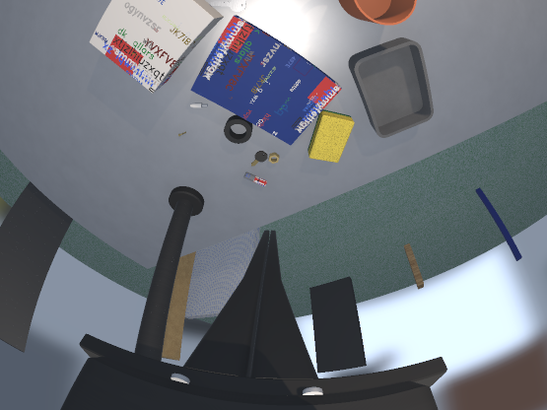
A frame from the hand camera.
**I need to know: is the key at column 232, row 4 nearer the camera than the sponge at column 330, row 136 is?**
yes

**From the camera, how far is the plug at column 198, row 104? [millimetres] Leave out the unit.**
368

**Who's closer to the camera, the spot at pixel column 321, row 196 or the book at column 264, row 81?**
book at column 264, row 81

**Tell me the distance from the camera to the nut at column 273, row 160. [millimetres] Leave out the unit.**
466

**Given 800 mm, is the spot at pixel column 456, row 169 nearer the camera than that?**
no

